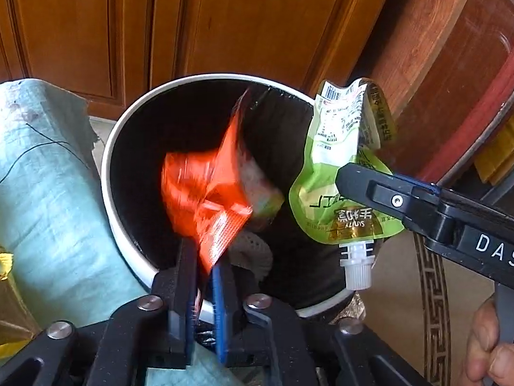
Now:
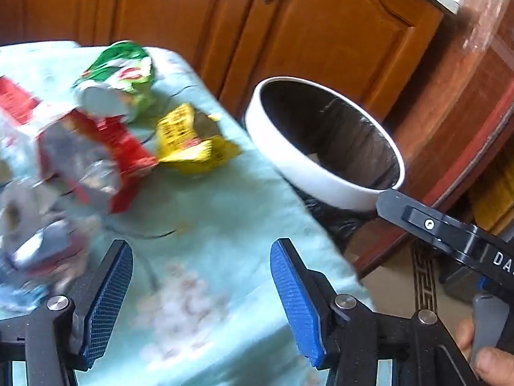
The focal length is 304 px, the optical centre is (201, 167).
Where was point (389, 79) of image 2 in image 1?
[352, 20]
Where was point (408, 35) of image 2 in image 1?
out of view
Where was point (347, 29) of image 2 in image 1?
out of view
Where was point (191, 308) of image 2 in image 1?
out of view
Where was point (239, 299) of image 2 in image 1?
out of view
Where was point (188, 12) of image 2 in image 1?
out of view
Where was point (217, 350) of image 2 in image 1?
out of view
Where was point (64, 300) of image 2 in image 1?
on the gripper
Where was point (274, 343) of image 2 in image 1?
out of view
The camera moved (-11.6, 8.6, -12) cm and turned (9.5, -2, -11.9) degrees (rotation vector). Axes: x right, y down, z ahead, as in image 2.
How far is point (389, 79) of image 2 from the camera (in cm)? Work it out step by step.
Same point in image 1: (352, 20)
Lens distortion: too large to triangulate
Depth by eye ~ 65.7 cm
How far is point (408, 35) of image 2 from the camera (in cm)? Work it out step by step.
Same point in image 1: out of view, so can't triangulate
Depth by eye ~ 56.5 cm
